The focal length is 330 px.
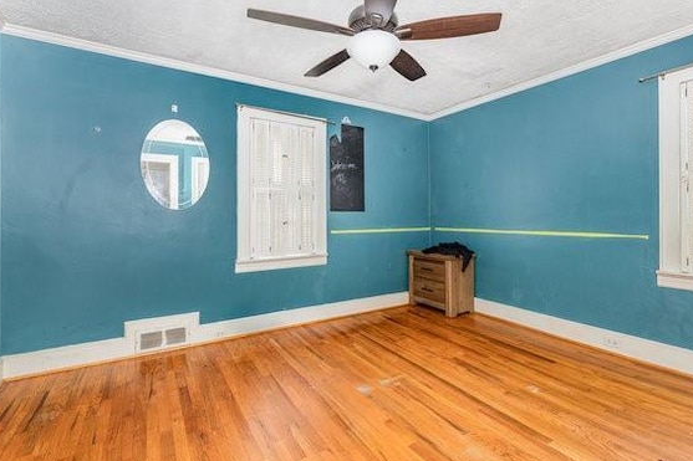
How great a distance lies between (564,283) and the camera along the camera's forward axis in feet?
11.2

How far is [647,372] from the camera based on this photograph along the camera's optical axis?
8.55ft

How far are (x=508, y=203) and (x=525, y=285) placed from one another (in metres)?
0.99

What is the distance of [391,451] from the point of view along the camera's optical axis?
5.91 ft

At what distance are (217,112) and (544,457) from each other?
3.81 metres

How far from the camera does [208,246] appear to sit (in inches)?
136

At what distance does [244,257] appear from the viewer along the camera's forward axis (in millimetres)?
3635

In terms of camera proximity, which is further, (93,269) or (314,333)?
(314,333)

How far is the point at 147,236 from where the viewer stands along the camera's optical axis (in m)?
3.18

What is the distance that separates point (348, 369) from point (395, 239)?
2290 millimetres

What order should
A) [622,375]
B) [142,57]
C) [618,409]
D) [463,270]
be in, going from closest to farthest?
[618,409] → [622,375] → [142,57] → [463,270]

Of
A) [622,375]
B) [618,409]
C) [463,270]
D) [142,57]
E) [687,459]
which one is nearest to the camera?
[687,459]

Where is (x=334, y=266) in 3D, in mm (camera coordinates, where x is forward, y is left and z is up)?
(4190, 145, -449)

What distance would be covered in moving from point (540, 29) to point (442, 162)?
2.31 m

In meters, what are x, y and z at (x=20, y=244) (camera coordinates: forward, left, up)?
(2.75, 2.58, -0.10)

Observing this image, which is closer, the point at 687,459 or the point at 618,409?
the point at 687,459

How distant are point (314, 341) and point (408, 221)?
2.27 m

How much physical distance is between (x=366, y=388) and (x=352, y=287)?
75.3 inches

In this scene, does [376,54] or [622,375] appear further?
[622,375]

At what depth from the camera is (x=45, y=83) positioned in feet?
9.22

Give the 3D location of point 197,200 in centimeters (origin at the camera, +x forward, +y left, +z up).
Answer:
(339, 149, 31)

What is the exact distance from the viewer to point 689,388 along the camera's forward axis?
2337 mm

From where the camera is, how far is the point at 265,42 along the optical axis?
2.87m
